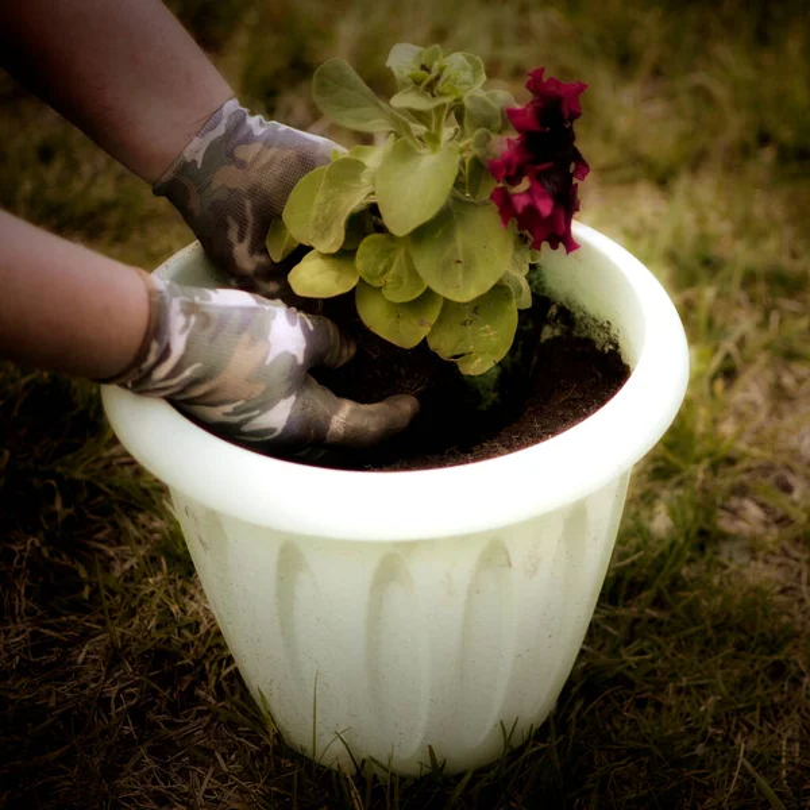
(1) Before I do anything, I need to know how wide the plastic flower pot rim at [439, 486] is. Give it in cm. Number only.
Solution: 32.1
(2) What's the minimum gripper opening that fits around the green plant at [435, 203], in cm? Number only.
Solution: 19.8
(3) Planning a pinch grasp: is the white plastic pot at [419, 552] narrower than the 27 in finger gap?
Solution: Yes
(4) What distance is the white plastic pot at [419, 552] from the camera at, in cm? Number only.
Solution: 86.2
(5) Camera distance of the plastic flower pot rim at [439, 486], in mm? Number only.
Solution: 837
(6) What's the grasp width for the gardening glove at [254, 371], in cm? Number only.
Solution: 9.4
